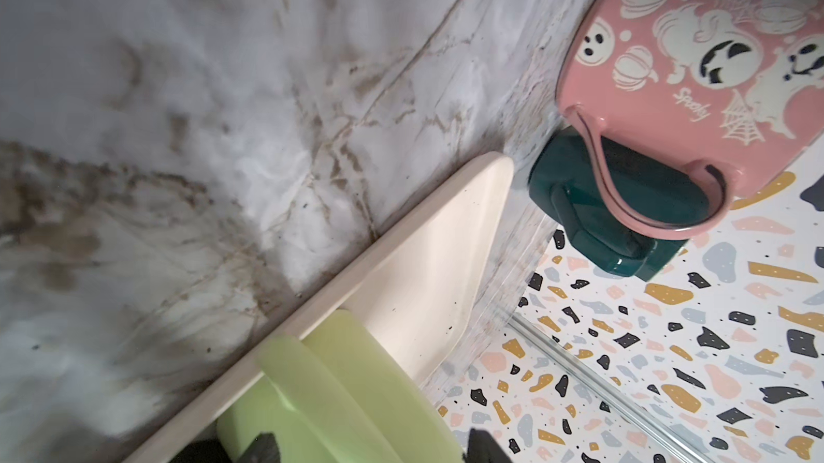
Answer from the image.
1. i need to know: does the pink ghost-print mug go farther from the camera or closer to the camera when it's moved to the handle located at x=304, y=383?
closer
2. up or down in the image to move the gripper away from the pink ghost-print mug?
down
3. To close up the space between the gripper and the handle, which way should the gripper move sideways?
left
4. If the pink ghost-print mug were picked up and set down at the handle, which way would it have moved across the image: left or right?
left
5. In the image, to move the handle to the pink ghost-print mug, is the direction down or up?
up
